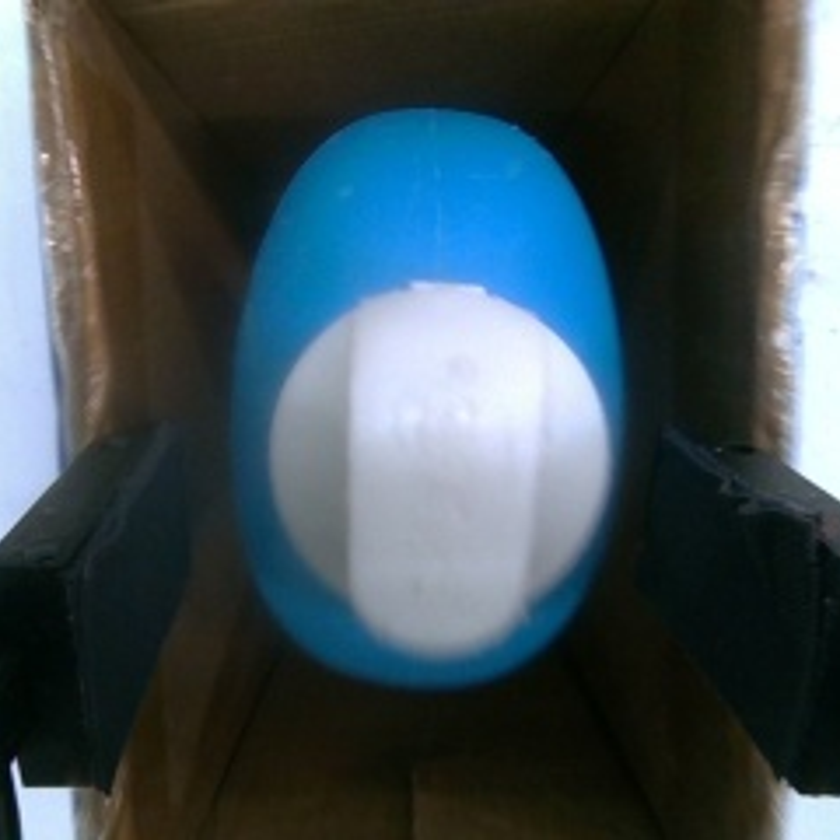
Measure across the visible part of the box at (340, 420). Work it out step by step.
Actual size ≈ 8.6 cm
Endpoints: (75, 420), (782, 420)
Apparent size = 782 - 75 = 707 px
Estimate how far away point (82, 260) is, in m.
0.11
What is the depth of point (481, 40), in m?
0.14
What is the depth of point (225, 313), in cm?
17.4
